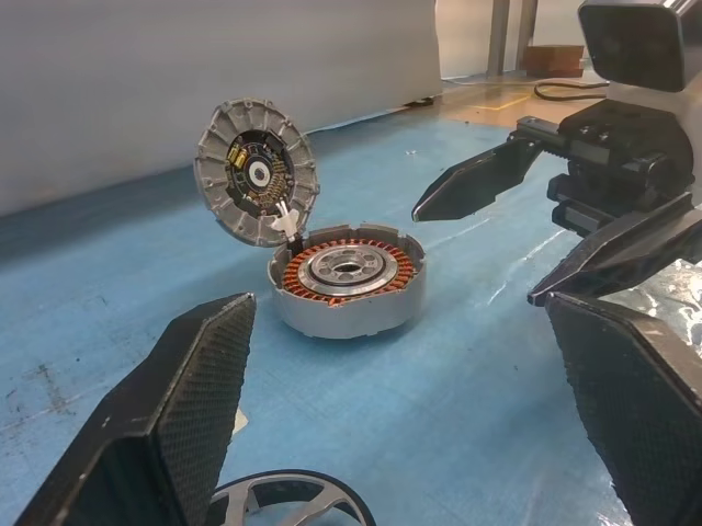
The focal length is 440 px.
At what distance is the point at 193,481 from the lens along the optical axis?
69 millimetres

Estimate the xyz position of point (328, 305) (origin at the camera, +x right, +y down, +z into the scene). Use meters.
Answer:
(-0.013, 0.020, 0.229)

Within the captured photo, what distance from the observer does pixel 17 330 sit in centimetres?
28.8

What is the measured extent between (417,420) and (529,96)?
0.801m

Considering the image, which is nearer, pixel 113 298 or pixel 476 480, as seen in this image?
pixel 476 480

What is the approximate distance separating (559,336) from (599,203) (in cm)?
12.7

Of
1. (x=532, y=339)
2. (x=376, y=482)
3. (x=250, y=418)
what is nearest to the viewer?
(x=376, y=482)

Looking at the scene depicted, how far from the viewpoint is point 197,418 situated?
0.234 ft

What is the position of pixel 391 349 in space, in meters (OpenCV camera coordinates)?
(0.022, 0.046, 0.245)

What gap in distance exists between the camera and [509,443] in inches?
7.36

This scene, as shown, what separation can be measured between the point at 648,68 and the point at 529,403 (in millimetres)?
153

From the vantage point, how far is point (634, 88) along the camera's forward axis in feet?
0.612

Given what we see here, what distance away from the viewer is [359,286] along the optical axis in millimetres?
235

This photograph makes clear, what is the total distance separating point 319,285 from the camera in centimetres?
24.5

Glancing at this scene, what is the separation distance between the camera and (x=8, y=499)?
7.09 inches

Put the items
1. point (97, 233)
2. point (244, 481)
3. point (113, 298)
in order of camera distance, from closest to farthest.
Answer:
point (244, 481)
point (113, 298)
point (97, 233)

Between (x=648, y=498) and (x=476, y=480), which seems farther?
(x=476, y=480)

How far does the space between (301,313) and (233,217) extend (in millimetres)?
73

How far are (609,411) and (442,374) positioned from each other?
14.9 cm

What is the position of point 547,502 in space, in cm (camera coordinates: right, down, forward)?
(7.5, 9.0, 16.4)

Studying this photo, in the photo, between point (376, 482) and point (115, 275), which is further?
point (115, 275)

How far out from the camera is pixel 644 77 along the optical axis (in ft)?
0.568

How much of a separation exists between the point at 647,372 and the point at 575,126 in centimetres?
16.6
